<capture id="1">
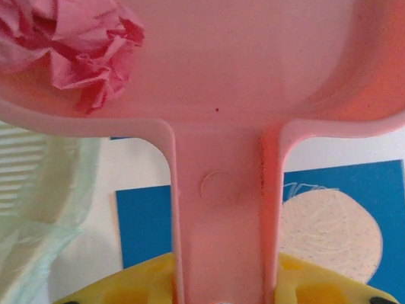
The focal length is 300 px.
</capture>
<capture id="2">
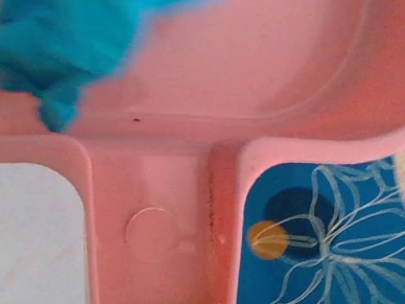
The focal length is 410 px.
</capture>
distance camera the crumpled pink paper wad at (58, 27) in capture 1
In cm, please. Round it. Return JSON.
{"estimate_cm": 9}
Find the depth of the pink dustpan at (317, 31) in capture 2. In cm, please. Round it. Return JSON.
{"estimate_cm": 11}
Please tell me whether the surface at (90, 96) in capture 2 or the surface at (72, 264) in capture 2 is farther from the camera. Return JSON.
{"estimate": "surface at (72, 264) in capture 2"}
